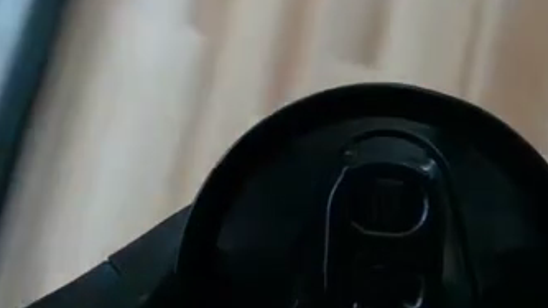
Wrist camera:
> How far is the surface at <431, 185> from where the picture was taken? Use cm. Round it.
Estimated at 7 cm.
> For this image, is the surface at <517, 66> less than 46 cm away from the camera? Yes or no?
Yes
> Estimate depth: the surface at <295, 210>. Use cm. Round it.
Roughly 8 cm.
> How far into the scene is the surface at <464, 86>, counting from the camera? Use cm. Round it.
Roughly 27 cm.
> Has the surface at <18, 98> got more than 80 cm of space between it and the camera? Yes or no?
No
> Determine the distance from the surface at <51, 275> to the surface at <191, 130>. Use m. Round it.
Around 0.11 m.
